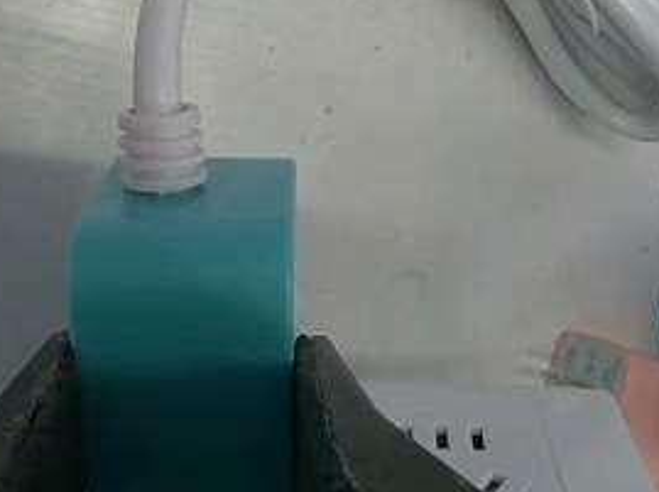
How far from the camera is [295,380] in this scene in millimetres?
135

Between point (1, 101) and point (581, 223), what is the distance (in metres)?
0.18

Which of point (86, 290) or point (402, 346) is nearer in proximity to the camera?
point (86, 290)

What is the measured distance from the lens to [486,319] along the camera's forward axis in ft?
0.91

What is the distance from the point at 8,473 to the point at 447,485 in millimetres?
42

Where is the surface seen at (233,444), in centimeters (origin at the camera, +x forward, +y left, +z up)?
(13.6, 1.4, -2.8)

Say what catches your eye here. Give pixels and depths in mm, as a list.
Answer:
- teal power strip (182, 307): 129 mm

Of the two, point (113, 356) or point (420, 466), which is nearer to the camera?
point (420, 466)

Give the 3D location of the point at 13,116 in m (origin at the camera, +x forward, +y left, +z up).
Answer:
(0.188, 0.064, 0.026)

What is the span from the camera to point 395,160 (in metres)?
0.25

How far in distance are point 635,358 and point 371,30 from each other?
0.403 ft

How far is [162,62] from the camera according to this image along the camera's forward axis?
140 millimetres

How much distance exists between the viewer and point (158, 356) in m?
0.13

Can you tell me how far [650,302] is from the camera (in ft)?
1.05

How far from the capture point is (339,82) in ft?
0.76

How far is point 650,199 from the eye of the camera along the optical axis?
310mm

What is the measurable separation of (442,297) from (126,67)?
112 mm

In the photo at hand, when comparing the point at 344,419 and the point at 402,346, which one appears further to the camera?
the point at 402,346
